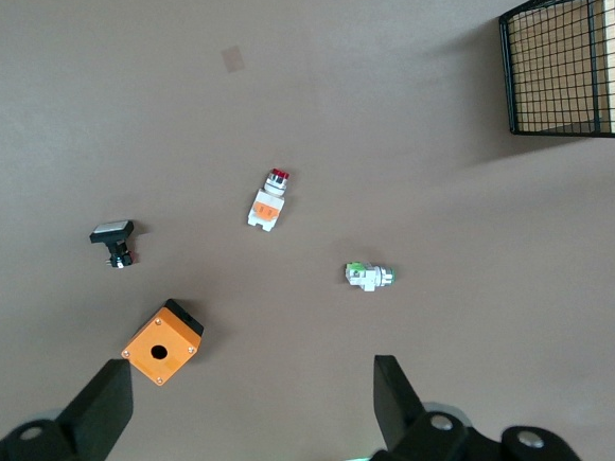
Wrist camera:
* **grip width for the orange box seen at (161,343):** 9.5 cm
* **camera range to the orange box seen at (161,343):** 54.7 cm
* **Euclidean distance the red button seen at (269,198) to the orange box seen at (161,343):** 24.2 cm
